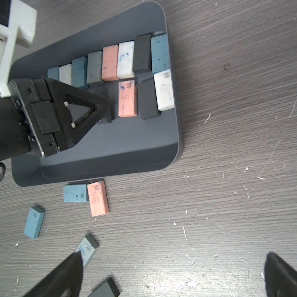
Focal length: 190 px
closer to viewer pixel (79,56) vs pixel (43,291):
Pixel (43,291).
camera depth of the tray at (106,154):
11.4 inches.
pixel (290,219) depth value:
6.9 inches.
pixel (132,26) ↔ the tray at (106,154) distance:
6.5 inches.
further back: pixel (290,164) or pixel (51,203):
Pixel (51,203).
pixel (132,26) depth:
10.1 inches.
